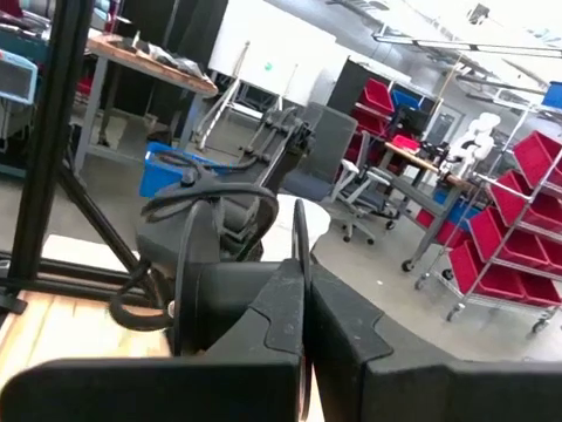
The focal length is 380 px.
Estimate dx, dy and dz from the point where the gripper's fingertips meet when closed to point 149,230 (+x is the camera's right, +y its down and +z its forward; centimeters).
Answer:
(-10.5, -0.5, 16.9)

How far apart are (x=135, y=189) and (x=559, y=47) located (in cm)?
473.3

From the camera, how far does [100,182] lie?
9.189ft

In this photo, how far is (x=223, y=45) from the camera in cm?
459.5

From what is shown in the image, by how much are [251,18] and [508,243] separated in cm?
368.2

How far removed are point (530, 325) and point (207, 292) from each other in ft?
14.514

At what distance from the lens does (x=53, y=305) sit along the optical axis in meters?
0.610

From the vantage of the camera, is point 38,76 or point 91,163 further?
point 91,163

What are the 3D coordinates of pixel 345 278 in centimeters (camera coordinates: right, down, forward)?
(51.3, 53.6, 303.5)

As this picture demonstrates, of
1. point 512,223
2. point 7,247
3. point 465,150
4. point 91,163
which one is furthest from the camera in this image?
point 465,150

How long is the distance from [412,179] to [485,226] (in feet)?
4.262

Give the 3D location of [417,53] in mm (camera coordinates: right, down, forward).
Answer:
(2003, -2319, 5642)

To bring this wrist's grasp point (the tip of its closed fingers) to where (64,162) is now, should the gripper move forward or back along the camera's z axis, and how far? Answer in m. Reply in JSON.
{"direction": "forward", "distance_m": 0.446}

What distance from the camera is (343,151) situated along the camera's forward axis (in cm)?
316.0

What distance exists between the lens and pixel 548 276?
3.207m

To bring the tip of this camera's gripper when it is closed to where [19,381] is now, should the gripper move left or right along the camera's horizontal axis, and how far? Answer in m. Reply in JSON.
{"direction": "left", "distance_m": 0.031}

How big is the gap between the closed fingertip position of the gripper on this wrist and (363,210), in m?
3.946

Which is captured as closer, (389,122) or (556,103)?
(556,103)

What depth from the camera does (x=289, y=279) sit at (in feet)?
0.299

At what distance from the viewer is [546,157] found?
2765 millimetres

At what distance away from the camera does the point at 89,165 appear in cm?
300.7

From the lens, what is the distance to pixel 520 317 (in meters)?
3.752

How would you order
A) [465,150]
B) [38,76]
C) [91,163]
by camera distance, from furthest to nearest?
1. [465,150]
2. [91,163]
3. [38,76]

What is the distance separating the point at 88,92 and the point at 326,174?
73.36 inches

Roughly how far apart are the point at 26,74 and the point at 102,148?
572 millimetres

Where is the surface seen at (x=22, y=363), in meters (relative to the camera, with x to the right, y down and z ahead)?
(-0.352, 0.208, 0.498)

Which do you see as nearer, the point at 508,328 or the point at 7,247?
the point at 7,247
